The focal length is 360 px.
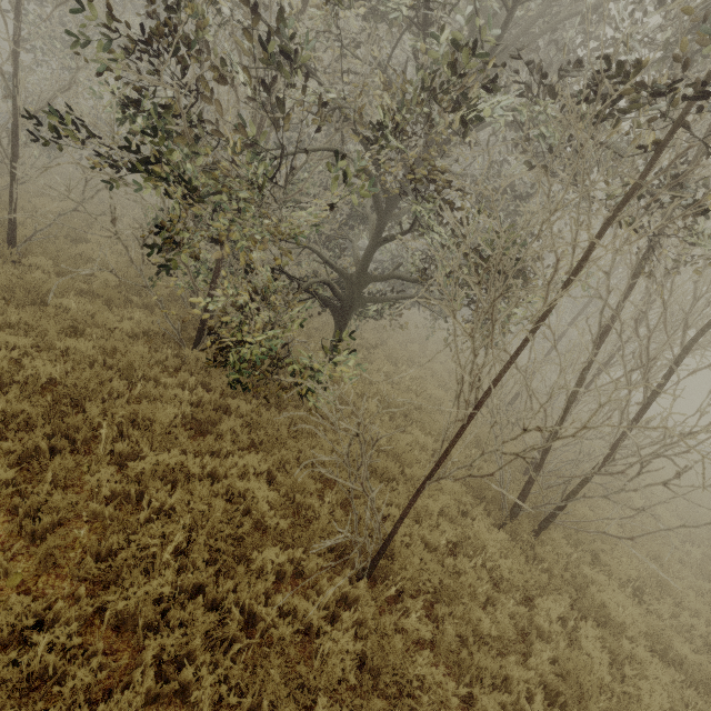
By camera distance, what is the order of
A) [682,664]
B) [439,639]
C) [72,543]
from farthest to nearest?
[682,664], [439,639], [72,543]

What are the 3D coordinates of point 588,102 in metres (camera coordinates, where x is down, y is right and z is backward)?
(-2.37, 2.19, -3.34)

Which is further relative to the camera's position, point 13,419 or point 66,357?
point 66,357

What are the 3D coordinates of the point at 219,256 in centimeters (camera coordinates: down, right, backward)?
(-136, -187, -488)

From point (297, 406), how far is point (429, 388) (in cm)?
537

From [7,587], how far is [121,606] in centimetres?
121

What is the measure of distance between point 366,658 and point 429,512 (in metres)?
2.65

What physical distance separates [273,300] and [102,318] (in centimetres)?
402

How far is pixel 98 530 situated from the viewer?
415 cm

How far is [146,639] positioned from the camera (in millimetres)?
3150

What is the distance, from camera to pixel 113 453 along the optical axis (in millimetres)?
5152

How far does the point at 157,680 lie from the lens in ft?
10.6

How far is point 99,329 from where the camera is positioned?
7215mm

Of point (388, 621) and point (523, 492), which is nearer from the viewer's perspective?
point (388, 621)

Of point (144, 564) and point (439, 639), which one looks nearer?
point (144, 564)

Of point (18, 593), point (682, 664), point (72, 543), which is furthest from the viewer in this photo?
point (682, 664)

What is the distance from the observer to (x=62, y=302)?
24.5 ft

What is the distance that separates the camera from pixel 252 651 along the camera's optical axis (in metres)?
3.75

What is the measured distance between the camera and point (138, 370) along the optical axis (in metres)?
6.38

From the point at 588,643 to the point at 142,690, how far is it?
222 inches

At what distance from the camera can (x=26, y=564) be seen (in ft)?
11.8

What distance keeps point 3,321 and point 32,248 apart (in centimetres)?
347

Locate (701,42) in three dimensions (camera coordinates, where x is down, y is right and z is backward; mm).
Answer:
(-2460, 2723, -2797)
